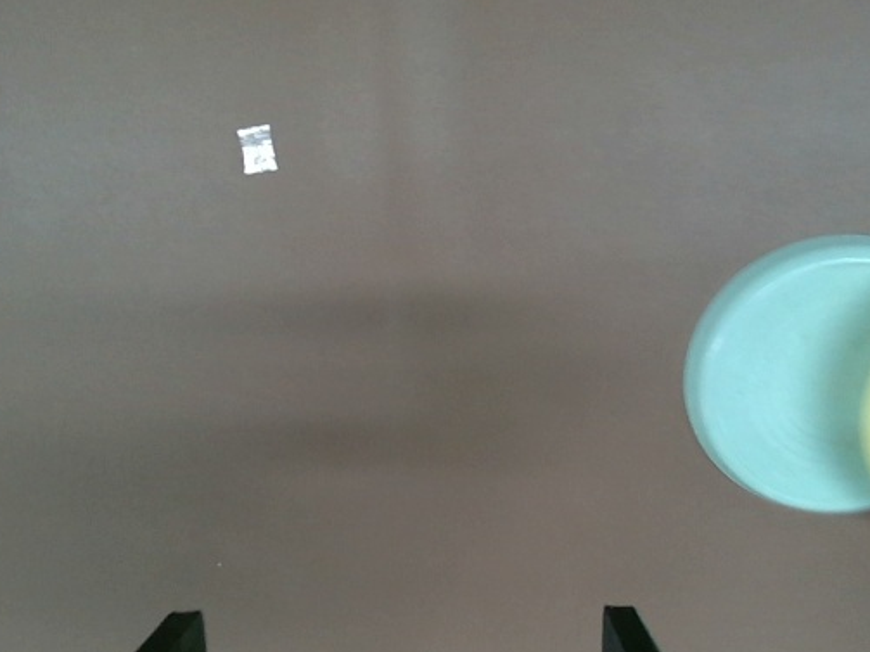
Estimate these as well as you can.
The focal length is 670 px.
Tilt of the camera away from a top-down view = 14°
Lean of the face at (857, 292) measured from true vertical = 82°
